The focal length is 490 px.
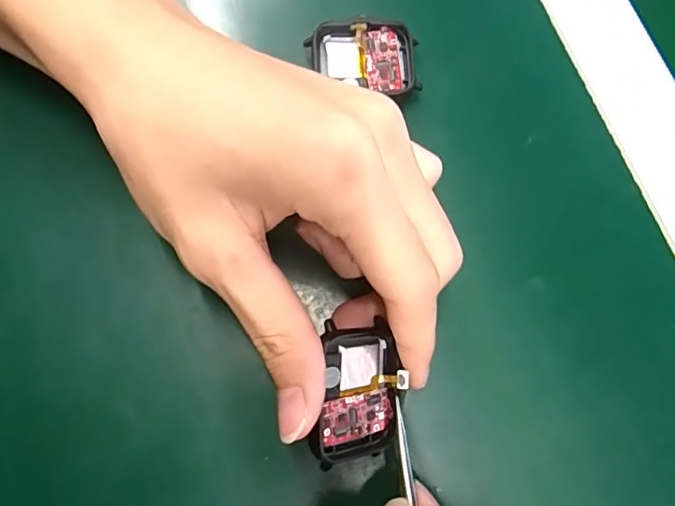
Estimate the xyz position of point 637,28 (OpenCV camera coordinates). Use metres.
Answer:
(0.143, -0.107, 0.235)

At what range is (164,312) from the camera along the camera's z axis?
19.2 centimetres

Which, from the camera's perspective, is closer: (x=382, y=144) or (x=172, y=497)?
(x=382, y=144)

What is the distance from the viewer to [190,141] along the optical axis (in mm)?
140

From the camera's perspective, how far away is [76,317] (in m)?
0.191

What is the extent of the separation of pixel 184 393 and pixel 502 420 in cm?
12.3

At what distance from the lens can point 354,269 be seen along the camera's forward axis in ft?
0.614

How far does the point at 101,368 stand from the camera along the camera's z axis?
0.188 m

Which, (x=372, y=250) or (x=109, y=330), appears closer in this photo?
(x=372, y=250)

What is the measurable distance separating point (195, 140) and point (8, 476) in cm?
14.0

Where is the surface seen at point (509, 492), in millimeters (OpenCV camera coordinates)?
(63, 88, 181)

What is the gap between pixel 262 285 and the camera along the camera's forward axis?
0.152 meters

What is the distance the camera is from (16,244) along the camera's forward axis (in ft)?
0.644

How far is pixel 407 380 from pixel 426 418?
0.024m

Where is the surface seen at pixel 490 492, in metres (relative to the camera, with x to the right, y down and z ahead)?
(0.056, 0.088, 0.181)

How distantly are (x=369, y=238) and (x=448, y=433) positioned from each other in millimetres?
94

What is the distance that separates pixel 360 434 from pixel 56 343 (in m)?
0.120

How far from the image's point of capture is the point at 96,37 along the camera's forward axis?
0.153 meters

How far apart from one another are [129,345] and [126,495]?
0.175ft

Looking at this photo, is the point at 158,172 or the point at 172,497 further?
the point at 172,497

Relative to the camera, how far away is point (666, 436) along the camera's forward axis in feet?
0.632
